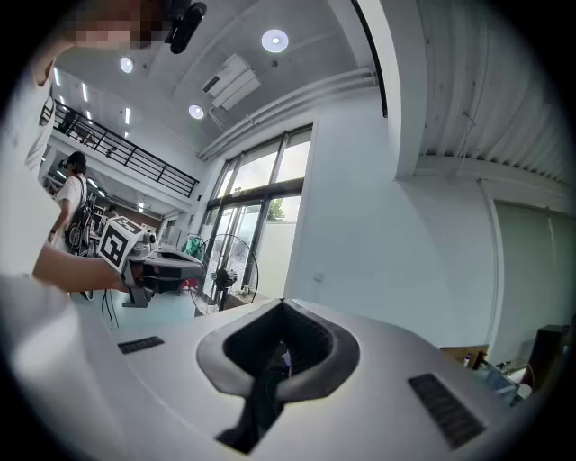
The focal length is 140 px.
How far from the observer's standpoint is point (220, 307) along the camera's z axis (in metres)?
1.043

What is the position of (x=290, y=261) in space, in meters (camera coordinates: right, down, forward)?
(0.043, 0.350, 1.554)

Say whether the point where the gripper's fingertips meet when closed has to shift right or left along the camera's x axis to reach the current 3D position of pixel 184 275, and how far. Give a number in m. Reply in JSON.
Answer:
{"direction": "left", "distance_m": 0.171}

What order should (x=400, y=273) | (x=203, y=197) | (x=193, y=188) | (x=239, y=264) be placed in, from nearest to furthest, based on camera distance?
(x=400, y=273) → (x=239, y=264) → (x=203, y=197) → (x=193, y=188)

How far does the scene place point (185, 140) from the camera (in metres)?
3.344

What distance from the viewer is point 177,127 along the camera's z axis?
2.928 metres

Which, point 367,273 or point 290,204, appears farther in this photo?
point 290,204

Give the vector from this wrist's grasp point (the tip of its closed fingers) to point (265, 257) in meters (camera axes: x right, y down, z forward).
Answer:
(-0.336, 0.371, 2.025)

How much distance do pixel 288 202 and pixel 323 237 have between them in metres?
1.037

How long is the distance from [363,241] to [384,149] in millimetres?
1229

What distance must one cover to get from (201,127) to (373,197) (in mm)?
5028

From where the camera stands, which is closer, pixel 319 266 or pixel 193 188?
pixel 319 266

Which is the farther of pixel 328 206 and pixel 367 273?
pixel 328 206

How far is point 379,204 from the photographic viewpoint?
1.222 metres

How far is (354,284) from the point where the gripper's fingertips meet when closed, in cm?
129.6

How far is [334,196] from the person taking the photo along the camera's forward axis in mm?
1511

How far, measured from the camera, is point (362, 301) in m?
1.061

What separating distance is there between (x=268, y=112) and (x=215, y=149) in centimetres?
212.8

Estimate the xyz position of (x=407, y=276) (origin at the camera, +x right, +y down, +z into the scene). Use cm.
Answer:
(104.9, 39.5, 91.9)

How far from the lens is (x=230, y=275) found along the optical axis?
1095 mm

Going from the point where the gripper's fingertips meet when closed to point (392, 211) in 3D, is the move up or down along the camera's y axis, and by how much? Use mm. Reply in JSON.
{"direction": "up", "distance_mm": 254}

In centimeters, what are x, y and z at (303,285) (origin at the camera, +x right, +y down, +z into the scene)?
(18.4, 58.2, 138.7)

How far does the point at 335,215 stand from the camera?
1.441m

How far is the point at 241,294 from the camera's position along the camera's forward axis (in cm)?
175.8

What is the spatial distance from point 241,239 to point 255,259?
19.08 inches

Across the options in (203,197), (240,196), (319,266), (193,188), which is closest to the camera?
(319,266)

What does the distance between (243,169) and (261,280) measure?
279.8cm
